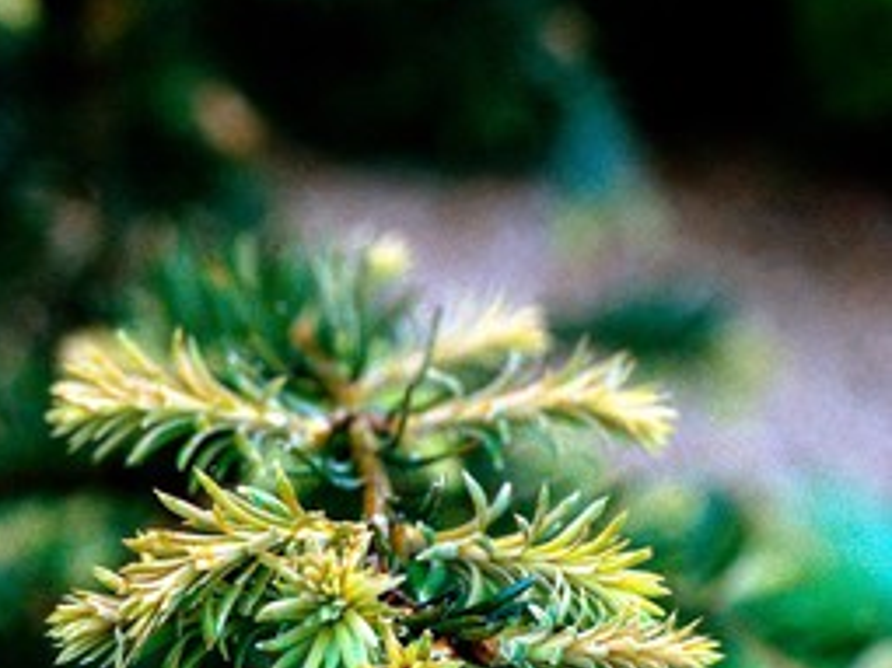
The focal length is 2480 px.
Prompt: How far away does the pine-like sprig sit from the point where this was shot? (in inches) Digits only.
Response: 20.4

